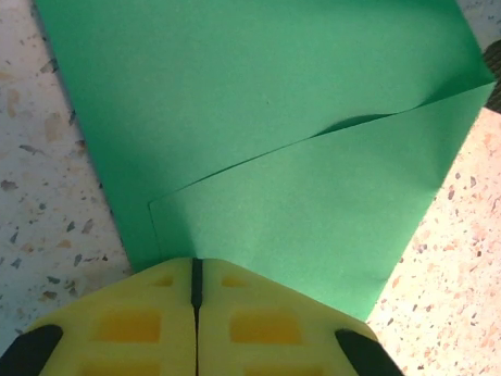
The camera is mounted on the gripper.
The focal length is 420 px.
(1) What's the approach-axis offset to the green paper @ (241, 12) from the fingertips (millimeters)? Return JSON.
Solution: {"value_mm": 24}
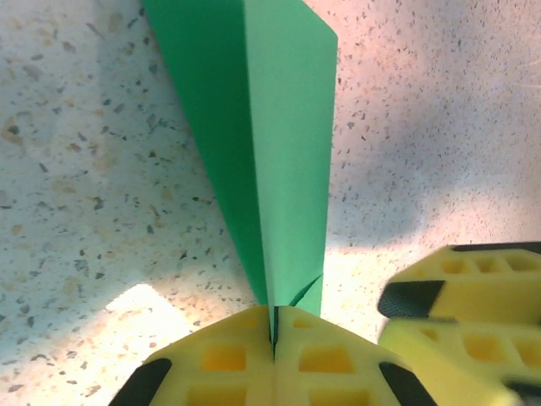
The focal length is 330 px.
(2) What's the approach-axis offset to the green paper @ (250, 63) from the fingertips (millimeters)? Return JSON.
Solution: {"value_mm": 47}
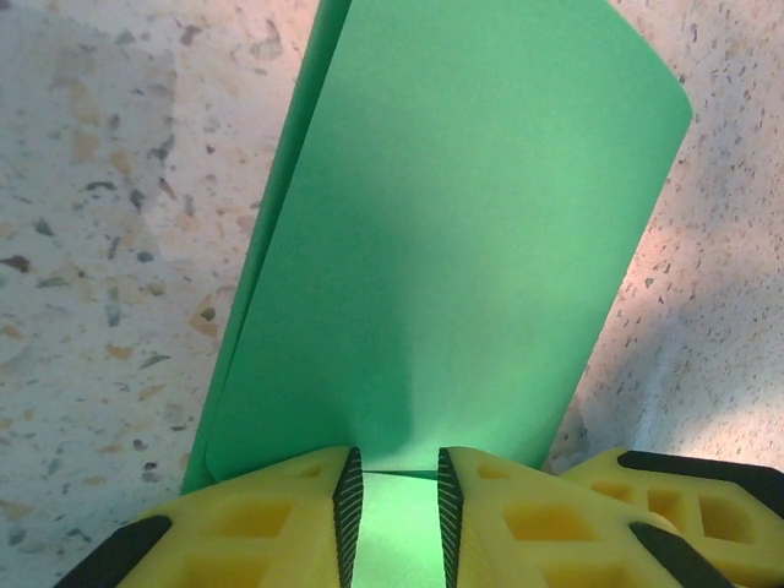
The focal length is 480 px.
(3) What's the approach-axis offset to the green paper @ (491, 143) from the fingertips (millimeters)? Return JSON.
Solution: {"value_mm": 26}
